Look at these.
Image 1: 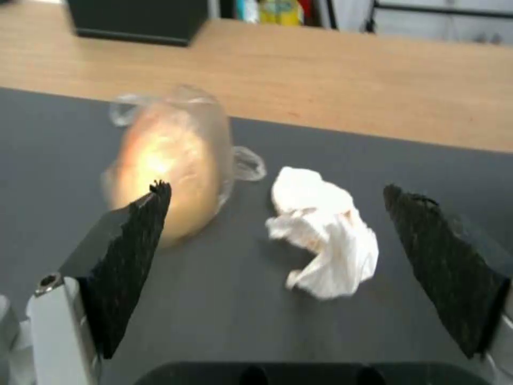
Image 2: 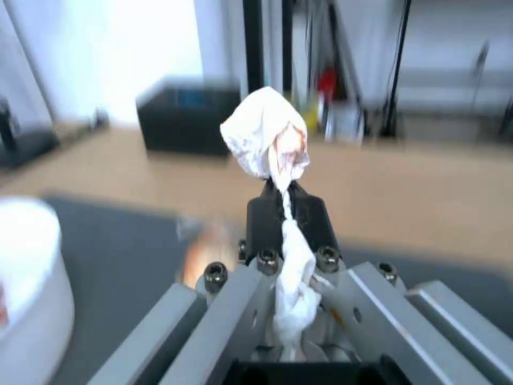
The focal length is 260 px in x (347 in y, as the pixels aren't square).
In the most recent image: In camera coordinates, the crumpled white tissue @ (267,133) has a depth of one hundred thirty-two millimetres.
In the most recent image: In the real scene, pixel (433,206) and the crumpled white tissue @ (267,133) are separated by three hundred ninety-nine millimetres, point to point.
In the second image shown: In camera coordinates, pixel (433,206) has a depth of four hundred sixteen millimetres.
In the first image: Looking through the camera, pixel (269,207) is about two hundred twelve millimetres away.
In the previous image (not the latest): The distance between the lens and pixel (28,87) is three hundred twenty-three millimetres.
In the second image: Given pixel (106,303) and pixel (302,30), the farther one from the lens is pixel (302,30).
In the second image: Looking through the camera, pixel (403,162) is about five hundred eight millimetres away.
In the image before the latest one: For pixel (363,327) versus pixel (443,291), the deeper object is pixel (363,327).
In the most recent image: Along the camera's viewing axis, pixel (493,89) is two thousand three hundred ten millimetres out.
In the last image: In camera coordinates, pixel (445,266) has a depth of three hundred thirty-seven millimetres.
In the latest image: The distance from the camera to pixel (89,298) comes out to three hundred forty-three millimetres.
